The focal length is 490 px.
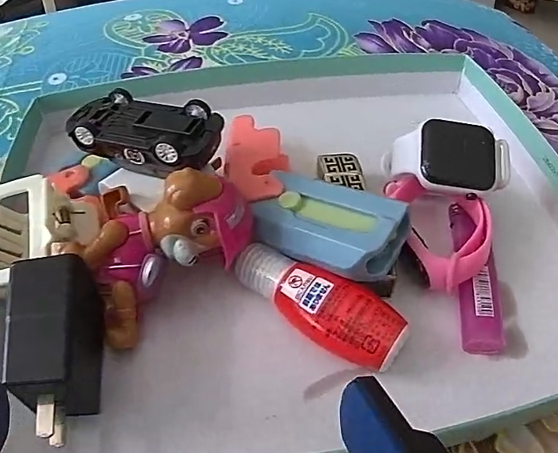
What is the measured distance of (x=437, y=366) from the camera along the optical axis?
18.8 cm

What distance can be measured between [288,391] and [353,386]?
0.077m

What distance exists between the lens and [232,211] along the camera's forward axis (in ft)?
0.623

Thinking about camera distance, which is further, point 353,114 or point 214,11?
point 214,11

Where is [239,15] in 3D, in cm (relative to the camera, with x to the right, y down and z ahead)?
(-2.7, -18.1, 39.4)

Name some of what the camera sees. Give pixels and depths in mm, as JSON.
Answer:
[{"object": "pink tube", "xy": [482, 310], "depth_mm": 193}, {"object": "upside-down black toy car", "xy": [143, 126], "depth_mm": 205}, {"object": "black charger", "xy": [53, 335], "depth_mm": 149}, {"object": "white smartwatch", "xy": [453, 154], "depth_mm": 212}, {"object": "blue case", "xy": [325, 220], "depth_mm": 200}, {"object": "white plastic toy", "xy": [12, 228], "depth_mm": 190}]

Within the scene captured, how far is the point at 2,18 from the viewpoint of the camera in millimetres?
925

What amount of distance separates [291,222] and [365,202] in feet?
0.105

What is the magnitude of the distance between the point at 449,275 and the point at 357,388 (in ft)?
0.336

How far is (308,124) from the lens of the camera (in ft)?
0.966

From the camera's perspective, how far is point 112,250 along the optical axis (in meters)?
0.185

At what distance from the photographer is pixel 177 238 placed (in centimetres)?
18.8

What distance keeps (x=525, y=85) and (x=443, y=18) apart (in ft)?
0.378

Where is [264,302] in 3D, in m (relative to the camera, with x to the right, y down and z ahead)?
(-0.006, 0.032, 0.206)

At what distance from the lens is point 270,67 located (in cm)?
29.5

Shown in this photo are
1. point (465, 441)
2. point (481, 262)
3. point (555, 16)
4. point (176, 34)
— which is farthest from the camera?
point (555, 16)

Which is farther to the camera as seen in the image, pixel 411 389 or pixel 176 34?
pixel 176 34

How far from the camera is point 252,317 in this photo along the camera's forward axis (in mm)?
201
